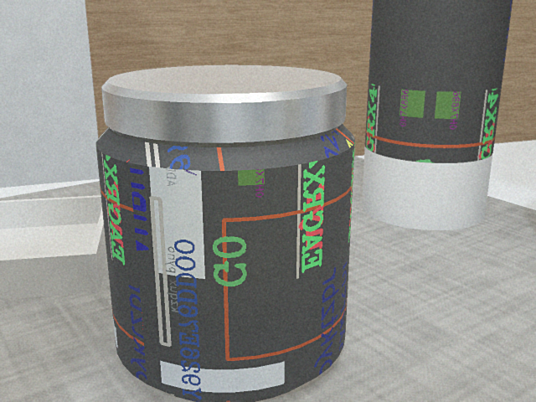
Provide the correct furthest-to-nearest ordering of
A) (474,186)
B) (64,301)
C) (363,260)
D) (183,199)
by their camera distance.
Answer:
(474,186), (363,260), (64,301), (183,199)

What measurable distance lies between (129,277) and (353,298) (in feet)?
0.37

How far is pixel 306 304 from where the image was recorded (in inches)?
7.17

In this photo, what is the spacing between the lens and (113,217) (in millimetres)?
181

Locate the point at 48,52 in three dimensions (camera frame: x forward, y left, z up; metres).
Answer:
(1.212, 0.456, 0.309)

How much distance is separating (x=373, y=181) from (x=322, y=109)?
0.19 metres

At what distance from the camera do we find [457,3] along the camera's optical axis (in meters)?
0.30

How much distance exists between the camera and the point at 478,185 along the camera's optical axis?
0.34m

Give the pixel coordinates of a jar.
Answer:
(227, 226)

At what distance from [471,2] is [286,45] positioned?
7.979 ft

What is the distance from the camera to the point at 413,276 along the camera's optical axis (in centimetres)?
28.0

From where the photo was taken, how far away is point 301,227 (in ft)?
0.56

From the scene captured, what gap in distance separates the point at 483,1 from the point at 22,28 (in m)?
1.10

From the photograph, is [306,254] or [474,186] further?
[474,186]

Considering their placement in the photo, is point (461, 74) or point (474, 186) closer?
point (461, 74)

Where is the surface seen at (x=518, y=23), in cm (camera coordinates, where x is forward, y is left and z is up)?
(286.9, -123.5, 87.6)

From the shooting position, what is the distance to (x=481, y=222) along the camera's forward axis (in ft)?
1.14

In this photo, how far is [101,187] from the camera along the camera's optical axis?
0.19 m
